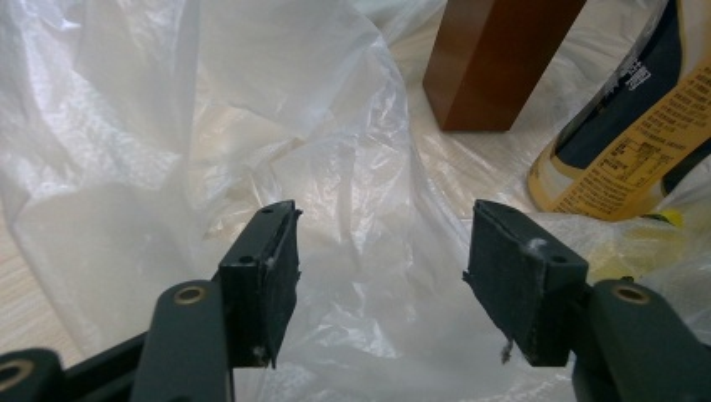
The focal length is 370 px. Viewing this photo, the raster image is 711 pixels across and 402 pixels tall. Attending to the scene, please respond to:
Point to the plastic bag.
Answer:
(170,109)

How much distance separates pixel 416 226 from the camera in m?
0.187

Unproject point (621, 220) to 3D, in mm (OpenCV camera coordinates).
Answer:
(143, 10, 195)

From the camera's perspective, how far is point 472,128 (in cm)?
23.9

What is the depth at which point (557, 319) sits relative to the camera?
2.82 inches

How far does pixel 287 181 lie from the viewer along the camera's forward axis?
0.189 meters

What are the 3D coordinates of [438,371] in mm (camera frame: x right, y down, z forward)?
(34, 69, 148)

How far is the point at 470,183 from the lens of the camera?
0.212m

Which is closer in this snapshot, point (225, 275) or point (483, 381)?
point (225, 275)

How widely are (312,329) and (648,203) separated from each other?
17.8 centimetres

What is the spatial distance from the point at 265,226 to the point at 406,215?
0.116m

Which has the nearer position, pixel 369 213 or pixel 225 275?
pixel 225 275

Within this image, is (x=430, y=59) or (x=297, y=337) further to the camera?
(x=430, y=59)

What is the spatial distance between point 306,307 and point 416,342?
4.9 cm

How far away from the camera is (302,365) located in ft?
0.470

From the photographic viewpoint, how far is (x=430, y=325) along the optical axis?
158mm

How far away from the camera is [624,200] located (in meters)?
0.185

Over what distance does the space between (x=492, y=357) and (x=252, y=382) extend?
9.7 cm
